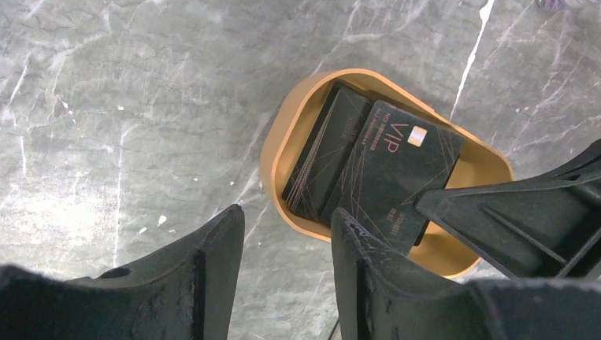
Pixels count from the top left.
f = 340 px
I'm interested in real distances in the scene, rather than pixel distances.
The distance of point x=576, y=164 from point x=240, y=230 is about 19.7 cm.
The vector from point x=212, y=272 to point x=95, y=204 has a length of 14.1 cm.
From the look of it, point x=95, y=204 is 19.9 cm from the camera.
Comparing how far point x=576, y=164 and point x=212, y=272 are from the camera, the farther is point x=576, y=164.
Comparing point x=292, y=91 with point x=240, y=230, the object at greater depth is point x=292, y=91.
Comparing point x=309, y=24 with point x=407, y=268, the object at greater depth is point x=309, y=24.
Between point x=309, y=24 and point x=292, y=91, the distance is 4.5 cm.
